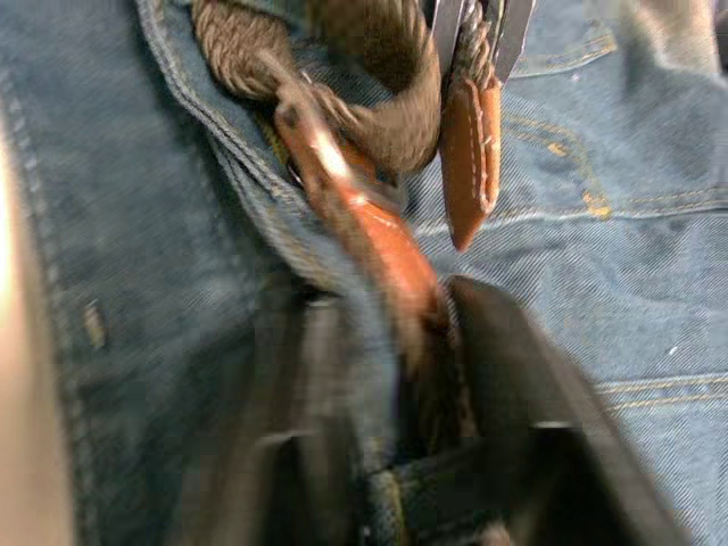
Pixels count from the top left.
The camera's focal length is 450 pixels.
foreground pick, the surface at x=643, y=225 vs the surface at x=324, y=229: the surface at x=324, y=229
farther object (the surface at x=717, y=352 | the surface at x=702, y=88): the surface at x=702, y=88
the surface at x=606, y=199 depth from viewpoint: 178 mm
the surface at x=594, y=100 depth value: 204 mm
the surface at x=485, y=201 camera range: 99 mm
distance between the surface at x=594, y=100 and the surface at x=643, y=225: 66 mm
